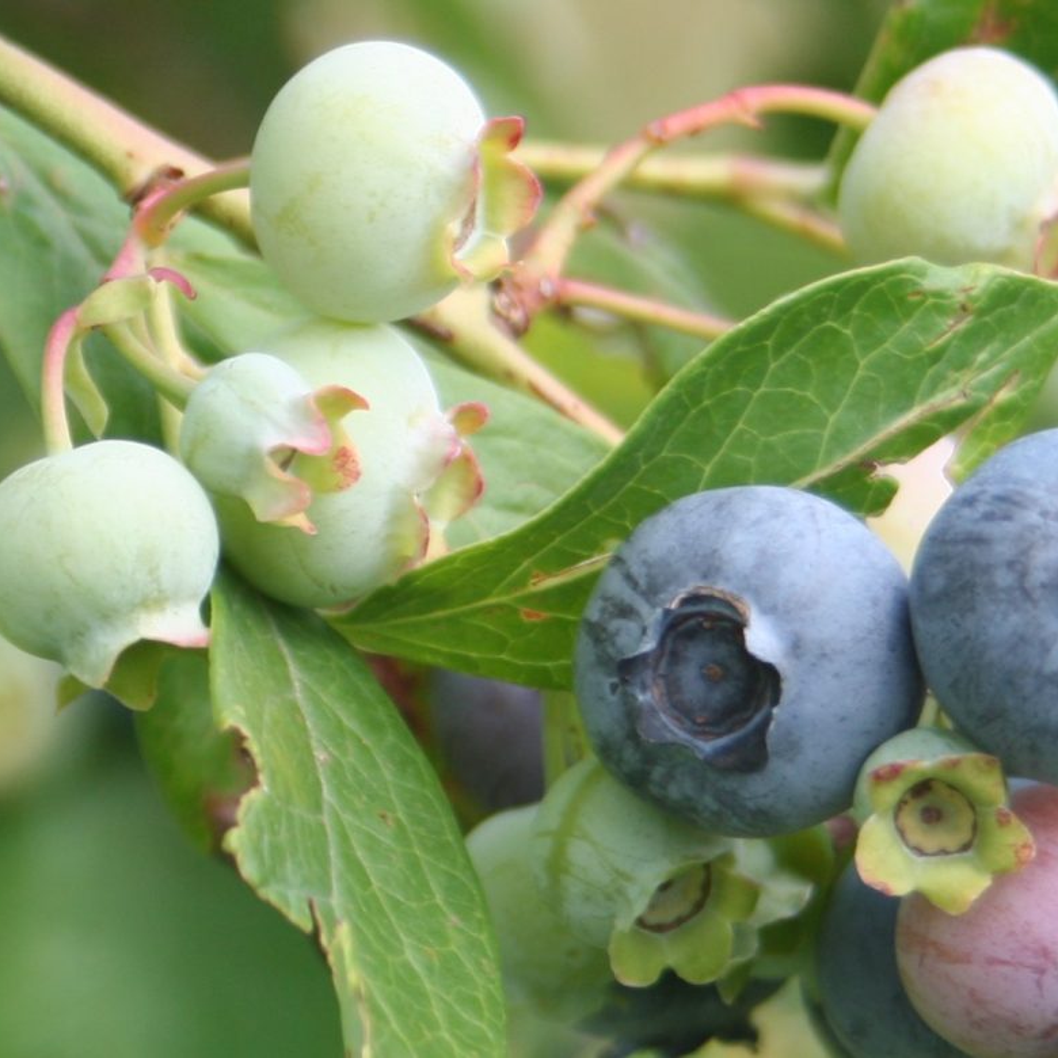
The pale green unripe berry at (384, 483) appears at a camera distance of 5.1 in.
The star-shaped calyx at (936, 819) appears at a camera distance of 4.9 in.
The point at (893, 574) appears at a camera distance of 4.9 in.
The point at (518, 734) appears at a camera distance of 6.0 in.
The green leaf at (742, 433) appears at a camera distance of 5.2 in.
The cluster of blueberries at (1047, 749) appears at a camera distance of 4.8 in.
